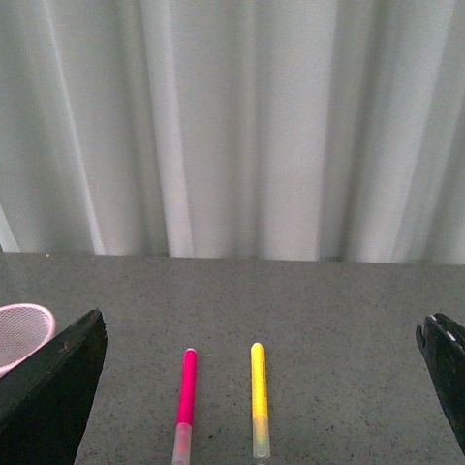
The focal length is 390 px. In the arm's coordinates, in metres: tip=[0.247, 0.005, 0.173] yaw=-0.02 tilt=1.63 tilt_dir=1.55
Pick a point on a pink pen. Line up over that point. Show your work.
Pink pen: at (186, 402)
Spot straight below the gripper: below the image
Error right in the image: about -0.055 m
Error up in the image: about 0.191 m
Image right, in the arm's axes = (cos(yaw), sin(yaw)) = (cos(-0.02), sin(-0.02)) = (1.000, -0.020)
Image up, in the arm's axes = (-sin(yaw), cos(yaw)) = (0.020, 1.000)
Move = error right * image right + error up * image up = -0.055 * (1.000, -0.020) + 0.191 * (0.020, 1.000) = (-0.051, 0.192) m
Target = tip + move = (0.247, 0.005) + (-0.051, 0.192) = (0.196, 0.197) m
Length of the move = sqrt((-0.051)^2 + 0.192^2) = 0.199 m
Lined up to begin with (within 0.02 m)? 0.199 >= 0.02, so no
